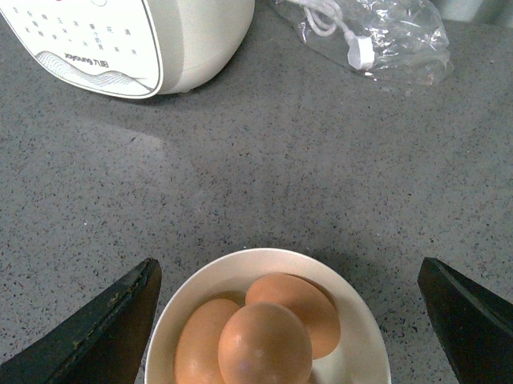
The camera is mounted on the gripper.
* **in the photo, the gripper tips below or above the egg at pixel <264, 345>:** above
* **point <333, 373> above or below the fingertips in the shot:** below
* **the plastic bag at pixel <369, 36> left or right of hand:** right
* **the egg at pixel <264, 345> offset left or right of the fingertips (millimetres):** 5 to the left
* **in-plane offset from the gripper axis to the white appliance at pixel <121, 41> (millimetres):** 115 to the left, 51 up
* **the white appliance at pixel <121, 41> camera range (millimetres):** 247
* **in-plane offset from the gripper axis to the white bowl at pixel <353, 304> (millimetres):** 43 to the right, 64 down
